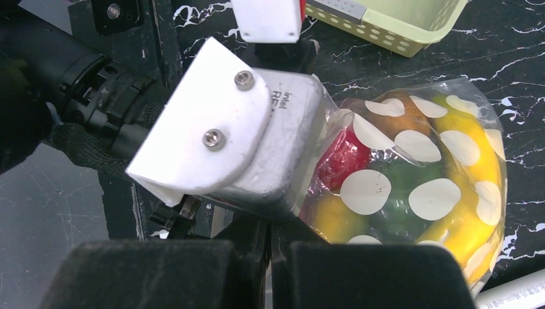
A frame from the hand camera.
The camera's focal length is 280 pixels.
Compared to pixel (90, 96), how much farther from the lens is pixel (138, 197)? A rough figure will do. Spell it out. twenty-four centimetres
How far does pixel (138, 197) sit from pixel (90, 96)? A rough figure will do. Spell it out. twenty-seven centimetres
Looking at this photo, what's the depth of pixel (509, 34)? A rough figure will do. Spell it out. twenty-seven centimetres
